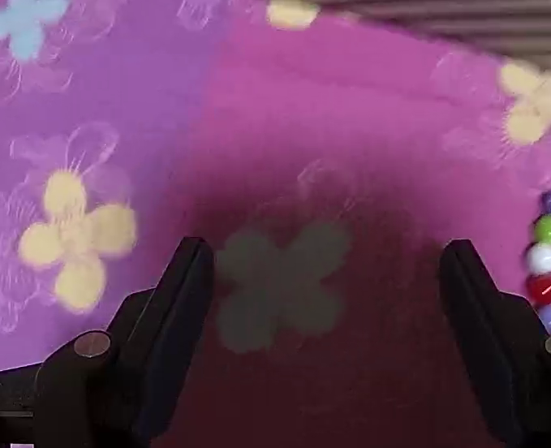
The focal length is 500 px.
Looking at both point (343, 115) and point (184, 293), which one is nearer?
point (184, 293)

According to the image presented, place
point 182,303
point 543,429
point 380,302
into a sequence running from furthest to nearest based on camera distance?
point 380,302, point 182,303, point 543,429

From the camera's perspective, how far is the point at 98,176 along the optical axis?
147mm

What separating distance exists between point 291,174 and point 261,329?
45 mm

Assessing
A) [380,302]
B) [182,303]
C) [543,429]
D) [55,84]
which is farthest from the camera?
[55,84]

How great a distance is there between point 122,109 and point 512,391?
0.441 ft

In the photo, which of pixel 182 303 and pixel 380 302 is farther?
pixel 380 302

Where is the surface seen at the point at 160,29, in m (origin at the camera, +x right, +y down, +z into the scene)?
(-0.041, -0.065, 0.159)

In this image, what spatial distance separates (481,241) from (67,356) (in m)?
0.113

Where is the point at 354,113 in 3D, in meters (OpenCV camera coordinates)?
(0.024, -0.034, 0.149)

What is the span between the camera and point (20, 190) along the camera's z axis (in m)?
0.147

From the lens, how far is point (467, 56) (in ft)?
0.501

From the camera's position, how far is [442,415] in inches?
4.98

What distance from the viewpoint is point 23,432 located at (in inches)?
2.97

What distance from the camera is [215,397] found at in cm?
13.0

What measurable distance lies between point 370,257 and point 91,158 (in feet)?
0.293

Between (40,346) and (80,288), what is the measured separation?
22 millimetres

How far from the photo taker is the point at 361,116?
0.488 ft

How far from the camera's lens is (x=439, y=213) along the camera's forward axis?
140 mm

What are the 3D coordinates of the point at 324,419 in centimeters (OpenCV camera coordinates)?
(1.2, 5.3, 12.8)

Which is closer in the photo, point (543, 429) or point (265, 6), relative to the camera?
point (543, 429)

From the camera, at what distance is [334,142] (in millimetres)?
147

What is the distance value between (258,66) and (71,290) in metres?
0.091
